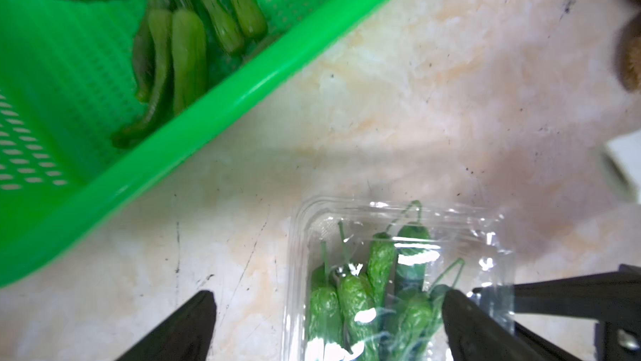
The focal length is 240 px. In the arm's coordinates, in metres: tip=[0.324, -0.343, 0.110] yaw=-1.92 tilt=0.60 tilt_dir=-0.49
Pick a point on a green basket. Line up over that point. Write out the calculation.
Green basket: pixel (60, 100)
Where the gripper would land: (316, 250)
Offset right in the picture ≈ -0.203 m
Offset up in the picture ≈ 0.112 m
Picture right, in the arm's axes = (cos(yaw), sin(yaw)) = (cos(-1.92), sin(-1.92)) = (-0.342, -0.940)
Picture up, in the arm's axes = (-sin(yaw), cos(yaw)) = (0.940, -0.342)
Move = offset right * picture right + offset up * picture up = -0.203 * (-0.342, -0.940) + 0.112 * (0.940, -0.342) = (0.175, 0.153) m
Goal = tip + move = (0.324, -0.343) + (0.175, 0.153) = (0.499, -0.190) m
Length of the move = sqrt(0.175^2 + 0.153^2) = 0.232 m
Lined up before moving (within 0.02 m)? 0.232 >= 0.02, so no
